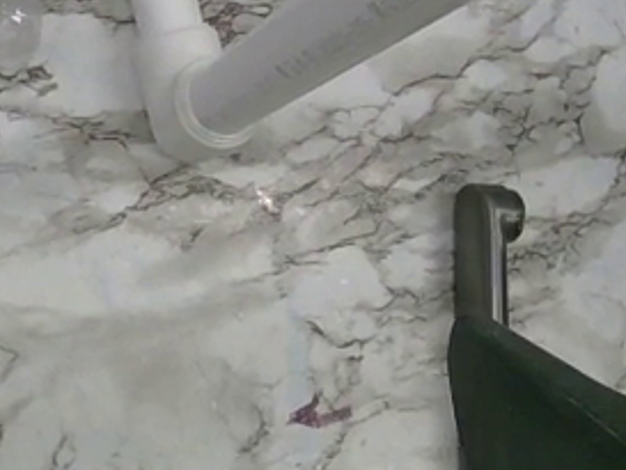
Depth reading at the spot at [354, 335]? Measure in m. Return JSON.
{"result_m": 0.381}
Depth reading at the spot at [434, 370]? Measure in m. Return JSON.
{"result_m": 0.395}
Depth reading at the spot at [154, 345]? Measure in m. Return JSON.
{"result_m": 0.345}
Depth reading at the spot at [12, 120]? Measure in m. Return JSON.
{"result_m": 0.331}
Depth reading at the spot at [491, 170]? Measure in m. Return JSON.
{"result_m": 0.418}
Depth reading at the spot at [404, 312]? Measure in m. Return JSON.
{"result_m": 0.392}
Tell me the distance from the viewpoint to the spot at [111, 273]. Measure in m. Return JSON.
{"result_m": 0.341}
